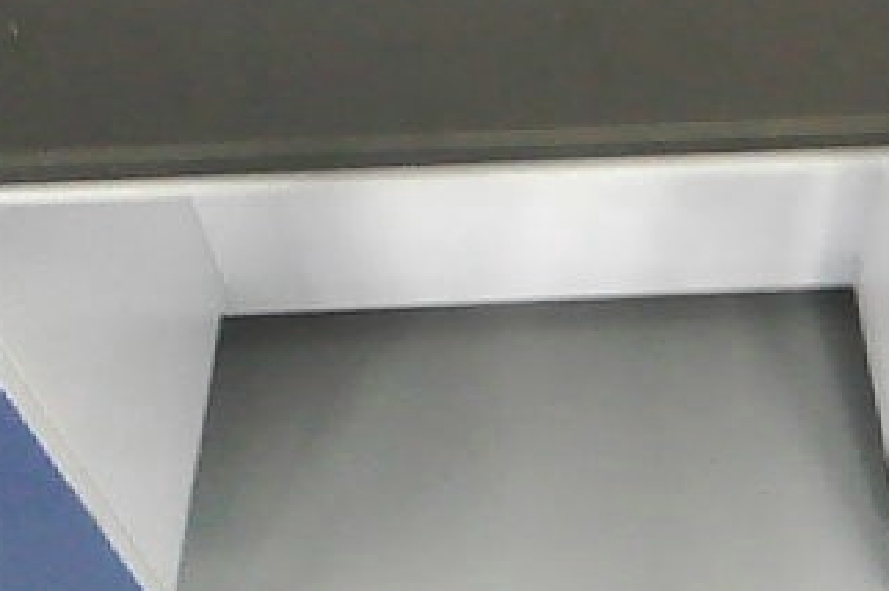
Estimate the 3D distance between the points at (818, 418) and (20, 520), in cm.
76.2
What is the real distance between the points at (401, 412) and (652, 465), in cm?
27.3
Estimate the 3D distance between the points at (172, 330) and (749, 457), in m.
0.578
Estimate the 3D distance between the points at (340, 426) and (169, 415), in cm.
25.1
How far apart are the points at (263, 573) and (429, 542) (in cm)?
16.2
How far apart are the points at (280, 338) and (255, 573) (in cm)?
25.4
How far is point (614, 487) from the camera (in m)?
1.377
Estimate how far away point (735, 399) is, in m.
1.451
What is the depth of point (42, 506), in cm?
99.1
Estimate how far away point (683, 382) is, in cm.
146.3
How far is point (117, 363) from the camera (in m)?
1.074
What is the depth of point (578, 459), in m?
1.402
